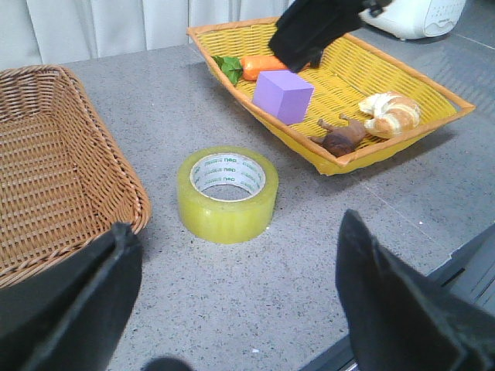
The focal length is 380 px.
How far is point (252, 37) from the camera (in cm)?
71.4
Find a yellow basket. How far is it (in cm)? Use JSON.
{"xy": [354, 71], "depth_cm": 69.2}
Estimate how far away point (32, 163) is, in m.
0.45
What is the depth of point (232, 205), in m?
0.38
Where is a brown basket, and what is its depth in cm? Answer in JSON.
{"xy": [69, 183], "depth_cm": 42.9}
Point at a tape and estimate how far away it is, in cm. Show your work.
Pixel: (215, 219)
Endpoints: (177, 194), (275, 194)
Span in the image = 275 − 177 = 98 px
True span ≈ 10.2 cm
Distance = focal length × true span / span in the image = 380 × 10.2 / 98 = 39.6 cm
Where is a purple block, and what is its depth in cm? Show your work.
Pixel: (282, 93)
Endpoints: (256, 87), (308, 104)
Span in the image = √((308 − 256)² + (104 − 87)²) = 55 px
True span ≈ 8.0 cm
Distance = focal length × true span / span in the image = 380 × 8.0 / 55 = 55.3 cm
